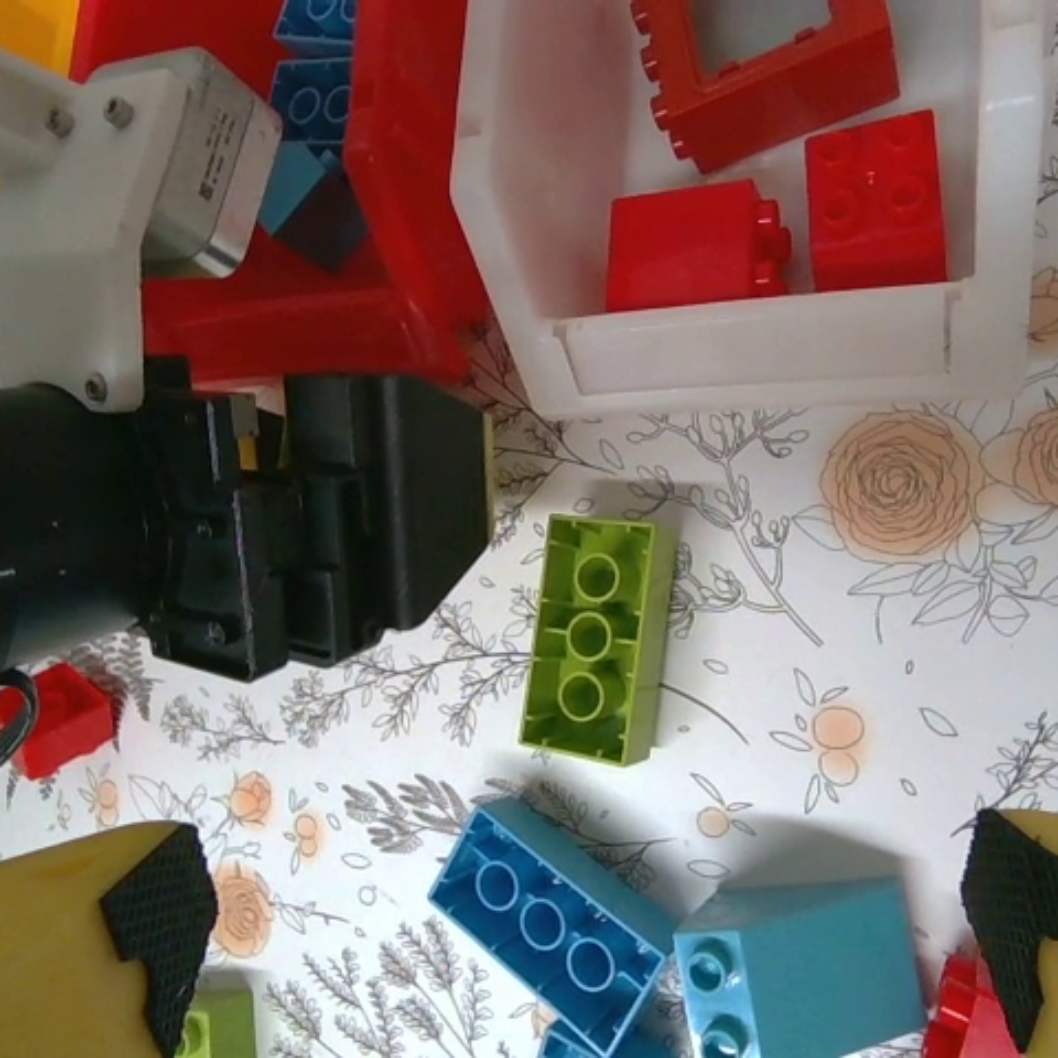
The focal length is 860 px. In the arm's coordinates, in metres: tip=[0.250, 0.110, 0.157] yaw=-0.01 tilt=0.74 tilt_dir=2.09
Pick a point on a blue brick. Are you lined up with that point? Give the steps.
Blue brick: at (549, 904)
Where the gripper would land, going straight down: (817, 754)
Offset right in the picture ≈ -0.072 m
Offset up in the picture ≈ -0.040 m
Picture right, in the arm's axes = (cos(yaw), sin(yaw)) = (cos(-0.01), sin(-0.01)) = (1.000, -0.010)
Picture up, in the arm's axes = (-sin(yaw), cos(yaw)) = (0.010, 1.000)
Move = offset right × picture right + offset up × picture up = -0.072 × (1.000, -0.010) + (-0.040) × (0.010, 1.000) = (-0.072, -0.039) m
New position = tip + move = (0.250, 0.110) + (-0.072, -0.039) = (0.178, 0.071) m
Length of the move = √((-0.072)² + (-0.039)²) = 0.082 m
Lined up (within 0.02 m)? 0.082 ≥ 0.02, so no
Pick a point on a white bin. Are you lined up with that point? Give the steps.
White bin: at (748, 364)
Where the gripper would land, going straight down: (817, 754)
Offset right in the picture ≈ -0.004 m
Offset up in the picture ≈ 0.093 m
Picture right, in the arm's axes = (cos(yaw), sin(yaw)) = (cos(-0.01), sin(-0.01)) = (1.000, -0.010)
Picture up, in the arm's axes = (-sin(yaw), cos(yaw)) = (0.010, 1.000)
Move = offset right × picture right + offset up × picture up = -0.004 × (1.000, -0.010) + 0.093 × (0.010, 1.000) = (-0.003, 0.093) m
New position = tip + move = (0.250, 0.110) + (-0.003, 0.093) = (0.247, 0.203) m
Length of the move = √((-0.003)² + 0.093²) = 0.093 m
Lined up (within 0.02 m)? 0.093 ≥ 0.02, so no
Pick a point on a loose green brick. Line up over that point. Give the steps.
Loose green brick: at (594, 640)
Where the gripper would land, going straight down: (817, 754)
Offset right in the picture ≈ -0.055 m
Offset up in the picture ≈ 0.030 m
Picture right, in the arm's axes = (cos(yaw), sin(yaw)) = (cos(-0.01), sin(-0.01)) = (1.000, -0.010)
Picture up, in the arm's axes = (-sin(yaw), cos(yaw)) = (0.010, 1.000)
Move = offset right × picture right + offset up × picture up = -0.055 × (1.000, -0.010) + 0.030 × (0.010, 1.000) = (-0.055, 0.031) m
New position = tip + move = (0.250, 0.110) + (-0.055, 0.031) = (0.195, 0.141) m
Length of the move = √((-0.055)² + 0.031²) = 0.063 m
Lined up before moving (within 0.02 m)? 0.063 ≥ 0.02, so no
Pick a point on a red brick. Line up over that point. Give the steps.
Red brick: at (693, 239)
Where the gripper would land, going straight down: (817, 754)
Offset right in the picture ≈ -0.016 m
Offset up in the picture ≈ 0.129 m
Picture right, in the arm's axes = (cos(yaw), sin(yaw)) = (cos(-0.01), sin(-0.01)) = (1.000, -0.010)
Picture up, in the arm's axes = (-sin(yaw), cos(yaw)) = (0.010, 1.000)
Move = offset right × picture right + offset up × picture up = -0.016 × (1.000, -0.010) + 0.129 × (0.010, 1.000) = (-0.015, 0.129) m
New position = tip + move = (0.250, 0.110) + (-0.015, 0.129) = (0.235, 0.239) m
Length of the move = √((-0.015)² + 0.129²) = 0.130 m
Lined up before moving (within 0.02 m)? 0.130 ≥ 0.02, so no
